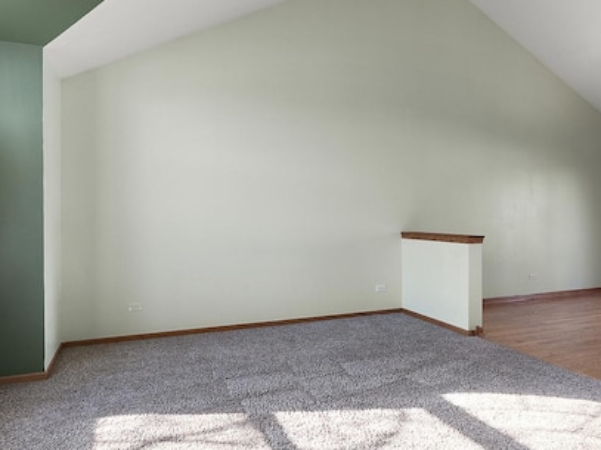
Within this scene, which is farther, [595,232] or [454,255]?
[595,232]

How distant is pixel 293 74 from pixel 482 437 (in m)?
3.76

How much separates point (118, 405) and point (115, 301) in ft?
4.94

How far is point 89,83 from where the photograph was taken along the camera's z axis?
396cm

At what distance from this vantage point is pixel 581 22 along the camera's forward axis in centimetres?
514

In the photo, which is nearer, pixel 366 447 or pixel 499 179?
pixel 366 447

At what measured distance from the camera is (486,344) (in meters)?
4.05

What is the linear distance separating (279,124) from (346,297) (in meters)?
2.03

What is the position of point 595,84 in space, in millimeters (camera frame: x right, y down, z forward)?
(3978, -1897, 6042)

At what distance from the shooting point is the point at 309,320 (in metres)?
4.85

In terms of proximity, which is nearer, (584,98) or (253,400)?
(253,400)

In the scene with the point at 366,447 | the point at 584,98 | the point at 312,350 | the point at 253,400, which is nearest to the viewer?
the point at 366,447

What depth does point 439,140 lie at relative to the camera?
5532 mm

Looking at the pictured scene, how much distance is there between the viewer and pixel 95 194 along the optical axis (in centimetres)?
402

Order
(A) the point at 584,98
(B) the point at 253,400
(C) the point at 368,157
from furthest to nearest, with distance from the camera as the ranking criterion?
(A) the point at 584,98
(C) the point at 368,157
(B) the point at 253,400

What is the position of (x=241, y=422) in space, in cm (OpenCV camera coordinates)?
(-33, 111, 256)

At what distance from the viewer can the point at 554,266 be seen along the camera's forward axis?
20.8 feet

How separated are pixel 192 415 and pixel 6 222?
1837 millimetres

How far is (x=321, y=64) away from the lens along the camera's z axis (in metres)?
4.90

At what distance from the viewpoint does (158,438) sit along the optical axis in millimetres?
2378

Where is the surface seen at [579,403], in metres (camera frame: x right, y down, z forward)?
(1.69, 1.08, 2.80)

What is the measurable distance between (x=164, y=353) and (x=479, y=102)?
4.77 metres

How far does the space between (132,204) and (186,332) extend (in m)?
1.33
